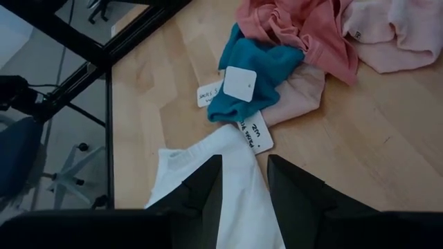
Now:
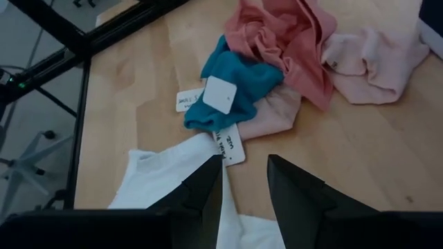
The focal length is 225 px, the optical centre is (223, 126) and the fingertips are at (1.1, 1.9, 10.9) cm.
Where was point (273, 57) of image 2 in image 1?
[291, 37]
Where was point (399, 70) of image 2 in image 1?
[433, 28]
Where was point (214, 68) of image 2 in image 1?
[231, 58]
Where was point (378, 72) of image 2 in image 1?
[408, 35]
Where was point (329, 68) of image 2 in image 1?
[352, 39]
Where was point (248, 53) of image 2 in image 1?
[264, 37]
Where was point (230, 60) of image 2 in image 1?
[245, 47]
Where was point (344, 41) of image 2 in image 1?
[366, 8]
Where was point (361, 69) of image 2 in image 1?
[389, 35]
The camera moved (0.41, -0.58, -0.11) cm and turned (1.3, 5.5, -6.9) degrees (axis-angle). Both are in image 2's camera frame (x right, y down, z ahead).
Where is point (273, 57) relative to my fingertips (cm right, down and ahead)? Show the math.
Same point in image 1: (291, 37)
Lens distortion: small
Corrected for the turn = (291, 37) rotated by (-1.3, -5.5, 6.9) degrees = (277, 52)
Parallax in y = 52 - 57 = -5 px, too small to triangulate
Estimated depth: about 26.2 cm
Right of the camera = (x - centre x) * depth / focal length = (273 - 223) * 26.2 / 225 = 5.8 cm
Down from the camera = (y - centre y) * depth / focal length = (57 - 126) * 26.2 / 225 = -8.0 cm
Offset = (right, down, depth) - fingertips = (5.8, -8.0, 26.2) - (1.1, 1.9, 10.9) = (4.7, -9.9, 15.3) cm
Is that point where the fingertips would close? no
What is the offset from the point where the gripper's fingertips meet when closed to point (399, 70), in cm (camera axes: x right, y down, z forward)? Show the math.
Same point in image 1: (433, 28)
Lens distortion: small
Corrected for the turn = (433, 28) rotated by (-1.3, -5.5, 6.9) degrees = (403, 64)
Parallax in y = 64 - 70 = -6 px, too small to triangulate
Estimated depth: about 24.9 cm
Right of the camera: about 19.8 cm
Down from the camera: about -6.3 cm
Offset = (right, down, depth) - fingertips = (19.8, -6.3, 24.9) - (1.1, 1.9, 10.9) = (18.7, -8.2, 14.0) cm
Is that point where the fingertips would close? no
